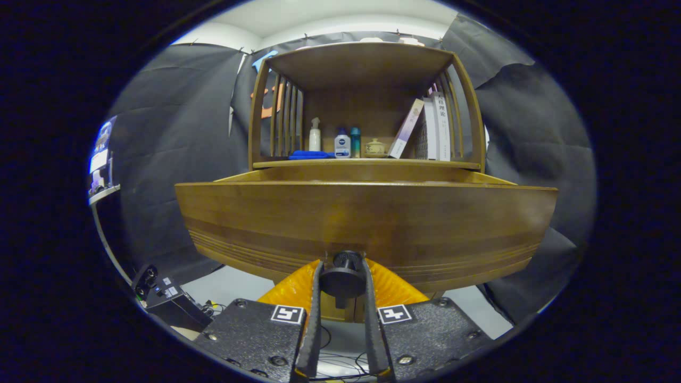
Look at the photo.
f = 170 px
Tell me the distance between the small white-and-blue bottle at column 342, row 144 and point column 321, row 244. Tell me briefly.
It's about 51.5 centimetres.
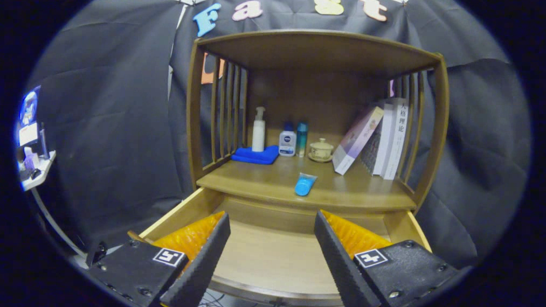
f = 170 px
Tell me the distance between the white pump bottle at column 258, row 130 and the small lidded ceramic cup at column 321, row 149. Tell me briefly.
It's about 23.3 centimetres.
